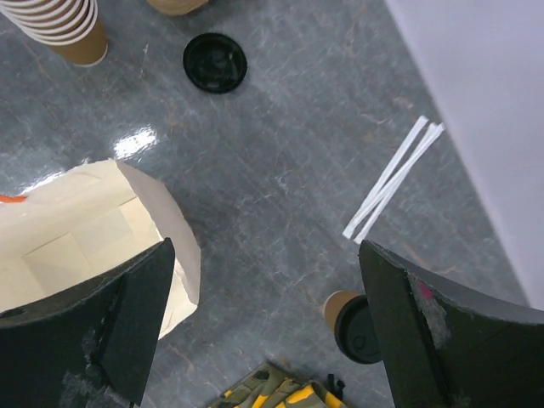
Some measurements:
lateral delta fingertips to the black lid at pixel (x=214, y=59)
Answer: 0.077 meters to the left
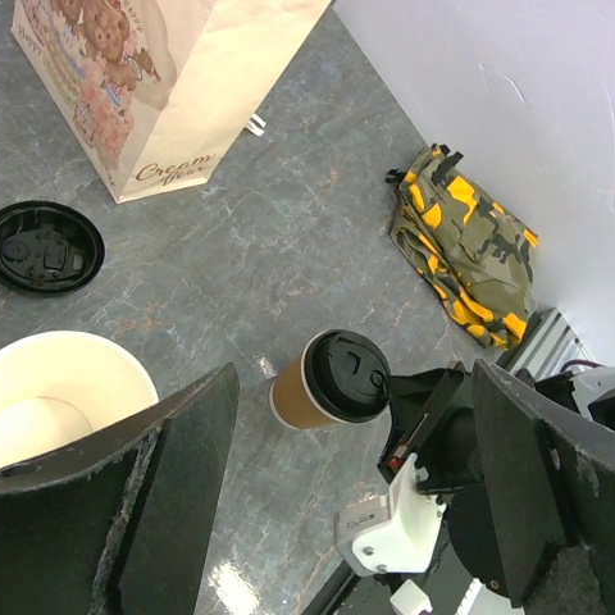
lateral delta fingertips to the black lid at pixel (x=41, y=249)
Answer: 0.276 meters to the left
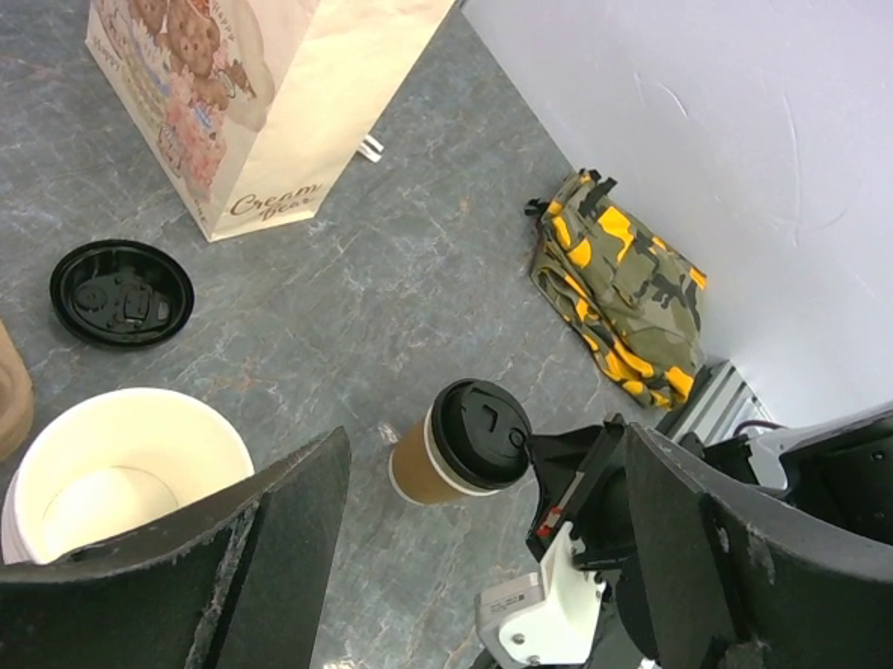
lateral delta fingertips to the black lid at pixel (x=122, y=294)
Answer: 0.276 meters to the left
